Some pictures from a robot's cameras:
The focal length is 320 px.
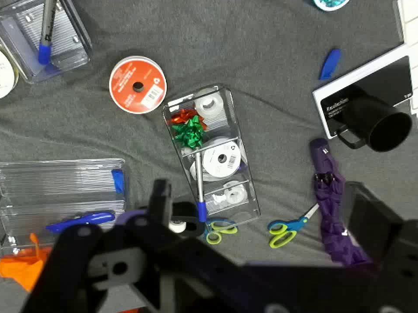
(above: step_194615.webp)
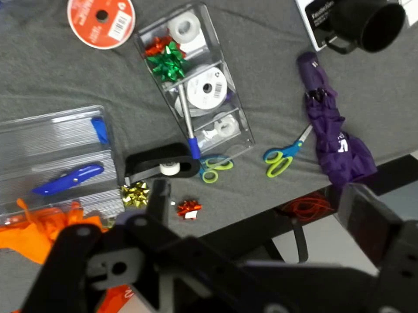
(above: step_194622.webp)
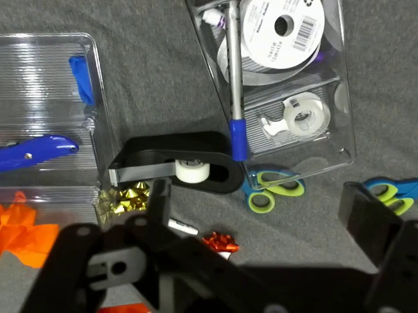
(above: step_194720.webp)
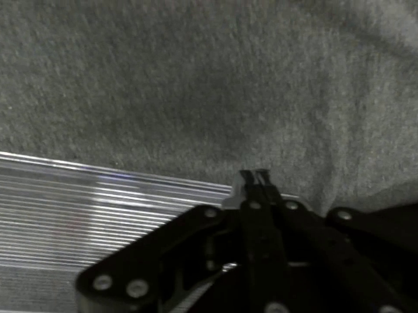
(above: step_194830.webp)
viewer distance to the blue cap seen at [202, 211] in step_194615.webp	71.1 cm
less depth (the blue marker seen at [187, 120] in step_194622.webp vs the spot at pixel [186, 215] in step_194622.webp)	the blue marker seen at [187, 120] in step_194622.webp
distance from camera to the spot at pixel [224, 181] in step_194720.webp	39.9 cm
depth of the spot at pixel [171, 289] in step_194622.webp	9.7 cm
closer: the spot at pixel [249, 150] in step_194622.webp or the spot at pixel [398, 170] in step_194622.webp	the spot at pixel [249, 150] in step_194622.webp
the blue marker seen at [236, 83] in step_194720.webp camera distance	35.2 cm
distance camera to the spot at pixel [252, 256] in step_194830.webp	9.0 cm
